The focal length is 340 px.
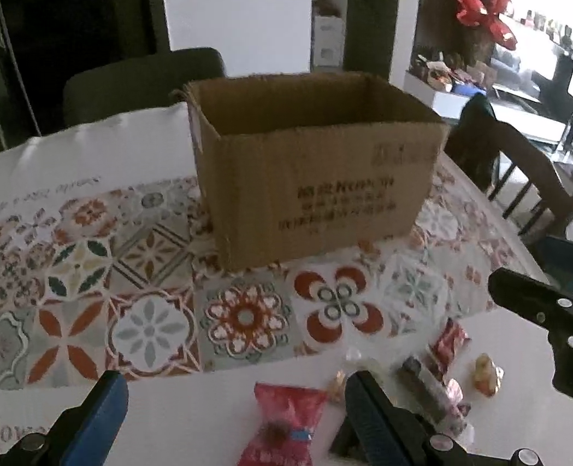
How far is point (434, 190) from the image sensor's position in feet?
1.54

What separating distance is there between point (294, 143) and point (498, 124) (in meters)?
0.61

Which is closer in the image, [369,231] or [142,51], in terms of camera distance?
[369,231]

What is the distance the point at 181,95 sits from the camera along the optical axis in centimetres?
65.3

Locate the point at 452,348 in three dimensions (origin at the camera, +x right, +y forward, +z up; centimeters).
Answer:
(15.3, 26.4, -9.6)

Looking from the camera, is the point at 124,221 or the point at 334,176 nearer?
the point at 334,176

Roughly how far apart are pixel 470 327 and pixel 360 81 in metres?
0.30

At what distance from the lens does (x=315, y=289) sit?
12.73 inches

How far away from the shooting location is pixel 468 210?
444 mm

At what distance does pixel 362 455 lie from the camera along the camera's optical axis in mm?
208

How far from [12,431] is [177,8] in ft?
4.55

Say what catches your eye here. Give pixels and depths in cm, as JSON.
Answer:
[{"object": "open cardboard box", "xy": [317, 161], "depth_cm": 26.5}, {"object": "pink snack packet", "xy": [279, 440], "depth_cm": 20.2}, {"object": "patterned tile runner", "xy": [142, 297], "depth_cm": 30.1}]

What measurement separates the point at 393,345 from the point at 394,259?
10.7 centimetres

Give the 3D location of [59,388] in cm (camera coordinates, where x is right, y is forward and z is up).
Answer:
(-19.8, 22.2, -13.2)

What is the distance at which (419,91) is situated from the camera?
2.15 meters

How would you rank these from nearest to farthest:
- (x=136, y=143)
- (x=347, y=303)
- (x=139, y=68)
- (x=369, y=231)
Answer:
(x=347, y=303)
(x=369, y=231)
(x=136, y=143)
(x=139, y=68)

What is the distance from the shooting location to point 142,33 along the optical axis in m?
1.17

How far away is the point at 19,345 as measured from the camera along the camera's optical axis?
244mm
